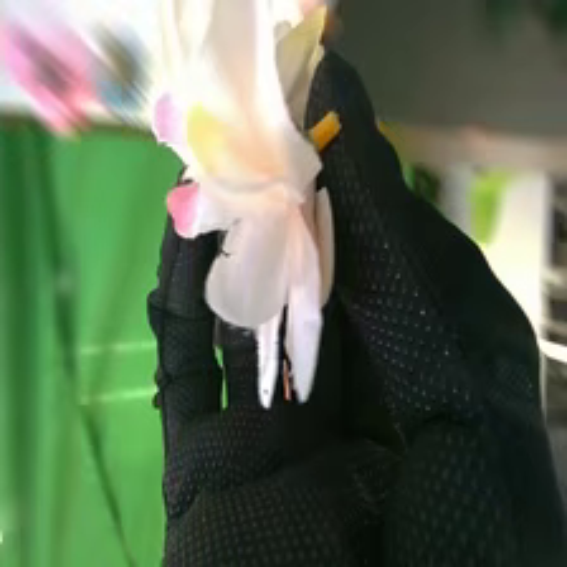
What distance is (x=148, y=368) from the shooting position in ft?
4.02

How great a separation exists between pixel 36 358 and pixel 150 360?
0.41m

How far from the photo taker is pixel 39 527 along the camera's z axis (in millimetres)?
1135

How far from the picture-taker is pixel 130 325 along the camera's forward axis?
47.10 inches

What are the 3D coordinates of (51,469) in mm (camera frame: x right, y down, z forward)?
(-938, 424, 1135)

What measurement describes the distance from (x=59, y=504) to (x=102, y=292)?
51.2 centimetres

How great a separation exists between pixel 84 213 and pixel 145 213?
0.22 meters

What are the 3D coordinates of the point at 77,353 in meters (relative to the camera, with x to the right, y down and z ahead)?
(-0.840, 0.162, 1.140)

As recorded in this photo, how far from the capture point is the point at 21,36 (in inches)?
7.49

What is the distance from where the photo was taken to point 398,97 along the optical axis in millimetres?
265

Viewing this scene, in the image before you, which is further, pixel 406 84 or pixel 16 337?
pixel 16 337

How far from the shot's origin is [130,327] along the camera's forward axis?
1.20 meters

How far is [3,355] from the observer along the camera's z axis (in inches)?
42.61

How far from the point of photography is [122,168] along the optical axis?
1.17 metres

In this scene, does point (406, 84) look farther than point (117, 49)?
Yes

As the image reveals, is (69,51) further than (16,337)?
No

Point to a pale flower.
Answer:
[246,153]

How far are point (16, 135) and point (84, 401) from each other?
618mm
